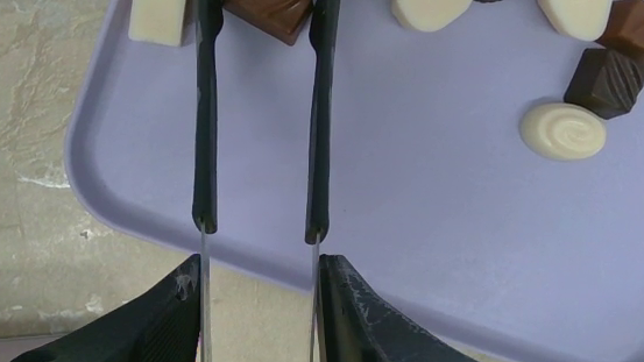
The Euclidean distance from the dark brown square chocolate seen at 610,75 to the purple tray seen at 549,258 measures 0.09 metres.
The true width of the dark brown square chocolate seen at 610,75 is 0.03 metres.
